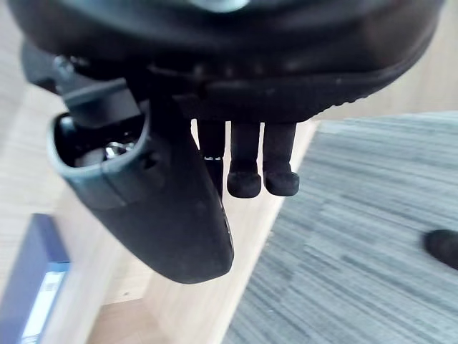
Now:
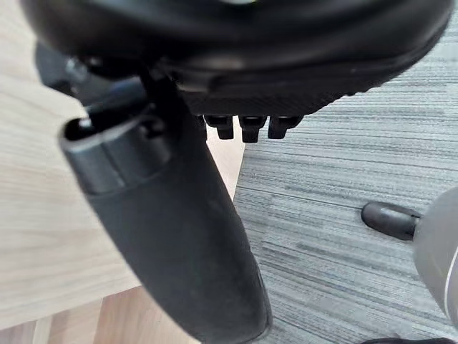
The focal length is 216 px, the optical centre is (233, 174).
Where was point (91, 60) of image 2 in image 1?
on the gripper
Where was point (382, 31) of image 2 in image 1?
on the gripper
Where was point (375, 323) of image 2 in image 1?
out of view
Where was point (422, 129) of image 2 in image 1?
out of view
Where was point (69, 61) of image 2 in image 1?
on the gripper
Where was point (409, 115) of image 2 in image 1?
out of view
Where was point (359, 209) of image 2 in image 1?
[424, 233]
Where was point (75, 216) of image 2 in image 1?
hidden
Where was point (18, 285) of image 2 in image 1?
hidden
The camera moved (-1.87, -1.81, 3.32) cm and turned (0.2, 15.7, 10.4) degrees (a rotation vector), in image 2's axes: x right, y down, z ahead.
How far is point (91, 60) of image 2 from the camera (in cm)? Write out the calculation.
In image 1: it moves with the camera, so can't triangulate
Depth by eye: about 4.8 cm
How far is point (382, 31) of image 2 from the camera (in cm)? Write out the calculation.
In image 1: it moves with the camera, so can't triangulate
Depth by eye: about 4.3 cm
